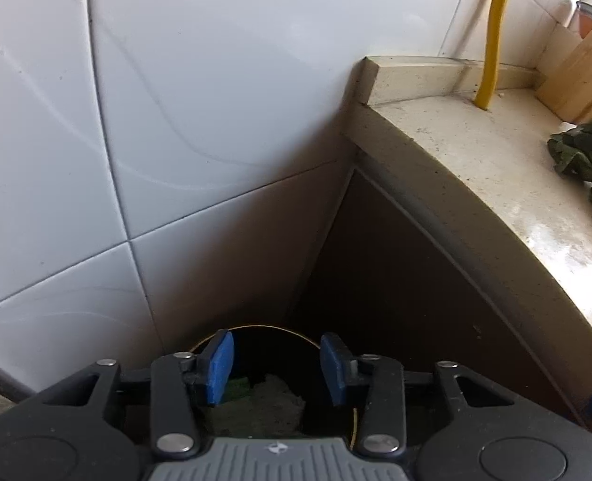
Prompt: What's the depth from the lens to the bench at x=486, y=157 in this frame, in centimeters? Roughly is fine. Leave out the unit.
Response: 27

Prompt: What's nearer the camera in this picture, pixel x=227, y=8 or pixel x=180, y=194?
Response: pixel x=227, y=8

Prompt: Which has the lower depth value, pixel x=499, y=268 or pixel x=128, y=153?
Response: pixel x=128, y=153

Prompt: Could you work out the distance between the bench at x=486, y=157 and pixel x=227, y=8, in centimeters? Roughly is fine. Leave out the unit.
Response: 24

